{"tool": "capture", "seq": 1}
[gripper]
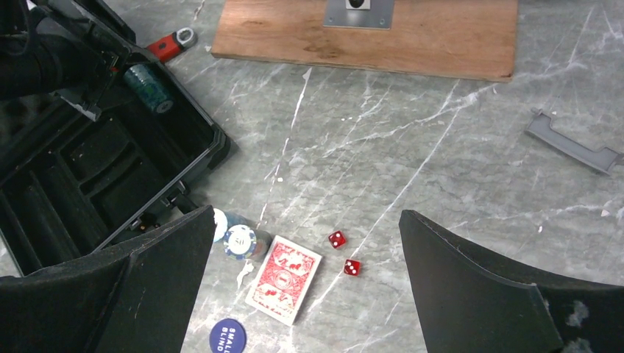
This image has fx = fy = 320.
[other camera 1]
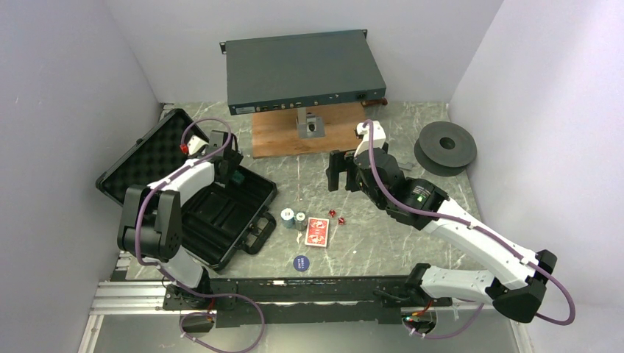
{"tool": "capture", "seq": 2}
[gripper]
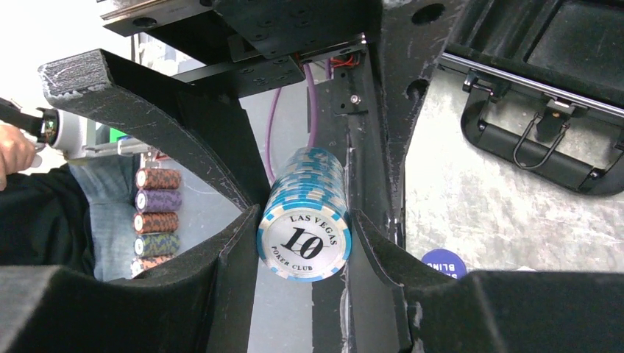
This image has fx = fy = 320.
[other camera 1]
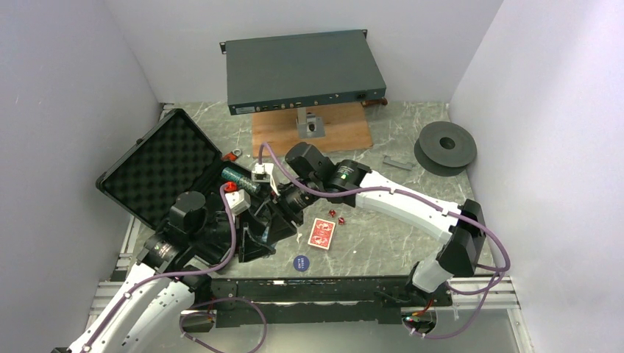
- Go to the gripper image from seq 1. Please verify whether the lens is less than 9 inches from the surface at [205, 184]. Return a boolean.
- False
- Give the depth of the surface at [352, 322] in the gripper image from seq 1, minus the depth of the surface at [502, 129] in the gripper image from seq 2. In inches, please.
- 3.6 inches.
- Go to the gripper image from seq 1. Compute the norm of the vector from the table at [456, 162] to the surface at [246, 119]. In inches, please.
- 11.8 inches.
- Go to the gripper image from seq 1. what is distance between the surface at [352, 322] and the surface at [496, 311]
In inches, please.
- 13.8 inches.
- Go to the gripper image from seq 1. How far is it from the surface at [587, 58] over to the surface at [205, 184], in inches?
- 21.6 inches.
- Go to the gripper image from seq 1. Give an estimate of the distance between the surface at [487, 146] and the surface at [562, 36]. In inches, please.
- 7.6 inches.
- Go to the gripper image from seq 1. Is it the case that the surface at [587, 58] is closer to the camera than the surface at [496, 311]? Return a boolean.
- False
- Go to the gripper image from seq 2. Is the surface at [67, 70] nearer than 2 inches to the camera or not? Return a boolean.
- False
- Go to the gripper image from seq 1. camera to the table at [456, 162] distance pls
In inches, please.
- 16.3 inches.
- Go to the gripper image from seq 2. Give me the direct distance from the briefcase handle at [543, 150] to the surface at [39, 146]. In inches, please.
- 40.2 inches.
